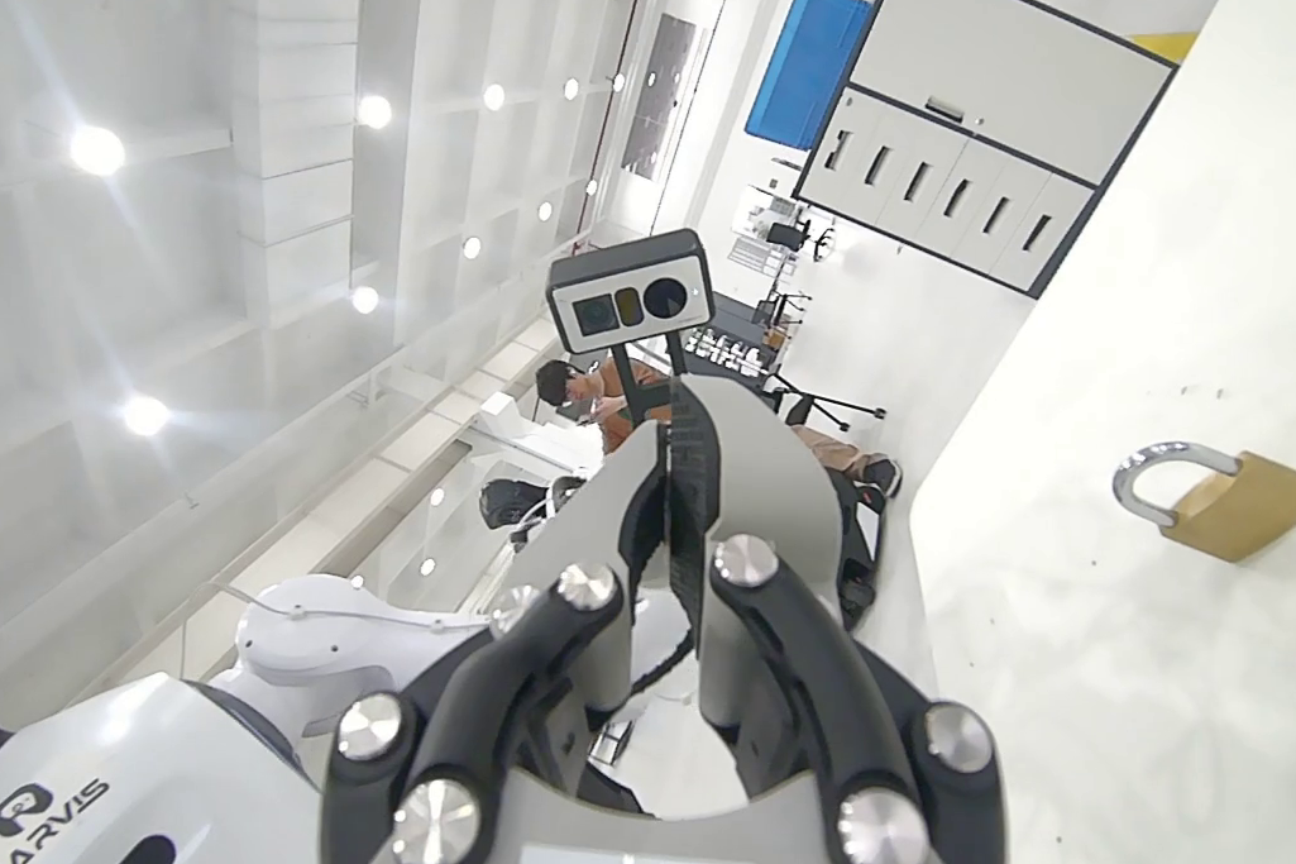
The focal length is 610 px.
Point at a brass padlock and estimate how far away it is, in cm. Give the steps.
Position in the image: (1252, 497)
Edges: (1124, 462), (1293, 527)
Size in the image = sqrt((1293 - 1124)**2 + (527 - 462)**2) = 181 px
Real size ~ 6.3 cm
Distance from the camera = focal length * real size / size in the image = 610 * 6.3 / 181 = 21.2 cm
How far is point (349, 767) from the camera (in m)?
0.067
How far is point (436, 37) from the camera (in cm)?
412.4
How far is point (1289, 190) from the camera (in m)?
0.264
